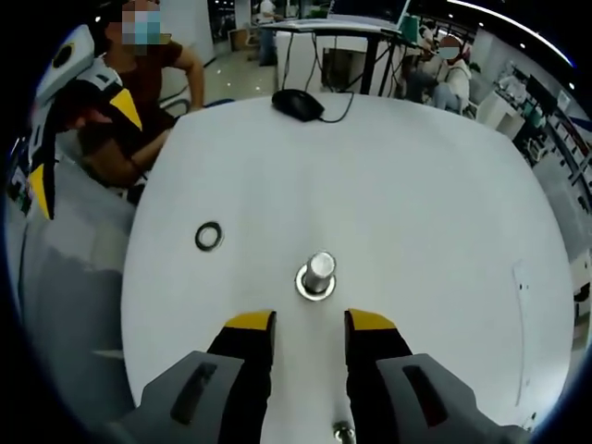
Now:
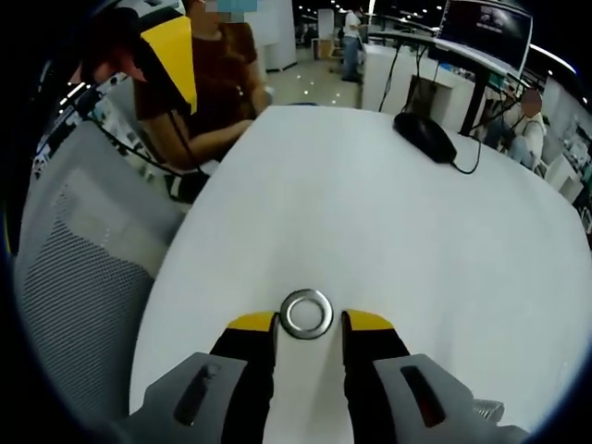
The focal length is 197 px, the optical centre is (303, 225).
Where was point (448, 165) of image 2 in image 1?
[316, 121]
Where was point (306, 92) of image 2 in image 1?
[229, 83]
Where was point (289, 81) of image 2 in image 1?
[211, 77]
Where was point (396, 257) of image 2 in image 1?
[264, 190]
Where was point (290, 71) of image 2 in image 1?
[211, 67]
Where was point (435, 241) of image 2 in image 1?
[295, 174]
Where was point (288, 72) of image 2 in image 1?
[209, 68]
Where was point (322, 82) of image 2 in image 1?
[242, 72]
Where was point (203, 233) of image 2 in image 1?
[151, 214]
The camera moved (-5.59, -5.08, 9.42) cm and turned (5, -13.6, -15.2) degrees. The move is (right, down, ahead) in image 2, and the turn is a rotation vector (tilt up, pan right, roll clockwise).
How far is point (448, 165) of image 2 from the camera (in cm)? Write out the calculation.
Match in image 1: (316, 121)
Lens distortion: too large to triangulate
Depth ≈ 20.4 cm
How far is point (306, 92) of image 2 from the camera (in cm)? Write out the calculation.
Match in image 1: (229, 83)
Lens distortion: too large to triangulate
Depth ≈ 235.5 cm
